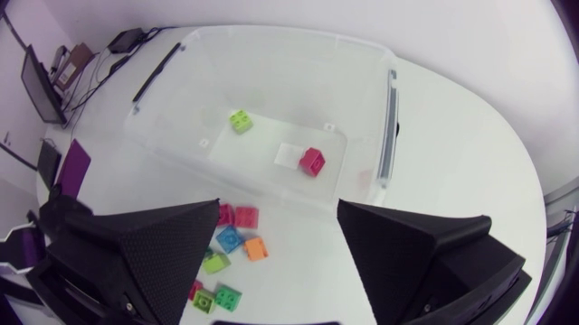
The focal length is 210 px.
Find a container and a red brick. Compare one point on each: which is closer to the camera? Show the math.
Container: at (390, 99), depth ≈ 17.3 cm
Red brick: at (313, 162), depth ≈ 29.3 cm
Compare the depths: 17.3 < 29.3
Closer to the camera: container
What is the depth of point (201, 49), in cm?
26.5
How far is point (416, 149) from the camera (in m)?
0.313
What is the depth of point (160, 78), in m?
0.222
